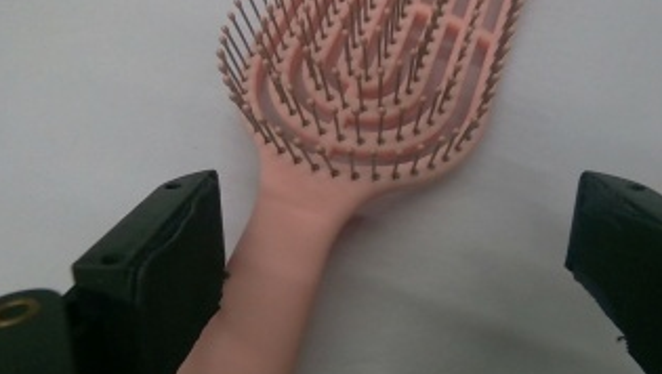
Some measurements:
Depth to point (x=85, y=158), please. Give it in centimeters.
14.0 cm
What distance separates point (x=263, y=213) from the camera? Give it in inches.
4.3 in
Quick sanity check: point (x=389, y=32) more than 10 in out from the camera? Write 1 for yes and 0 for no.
0
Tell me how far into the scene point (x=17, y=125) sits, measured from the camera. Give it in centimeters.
14.4 cm
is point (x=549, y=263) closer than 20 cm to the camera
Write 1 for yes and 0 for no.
1
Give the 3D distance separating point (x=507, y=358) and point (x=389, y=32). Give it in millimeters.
99 mm
